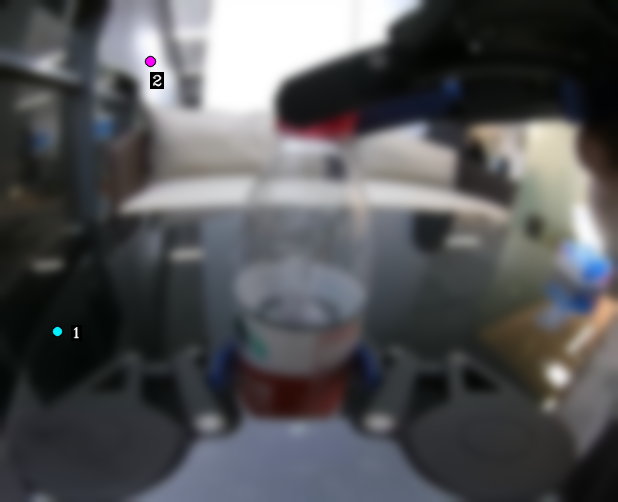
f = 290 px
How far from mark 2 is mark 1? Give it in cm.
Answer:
approx. 297.3 cm
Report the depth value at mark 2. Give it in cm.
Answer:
approx. 197.5 cm
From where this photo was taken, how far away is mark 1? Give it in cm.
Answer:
approx. 19.6 cm
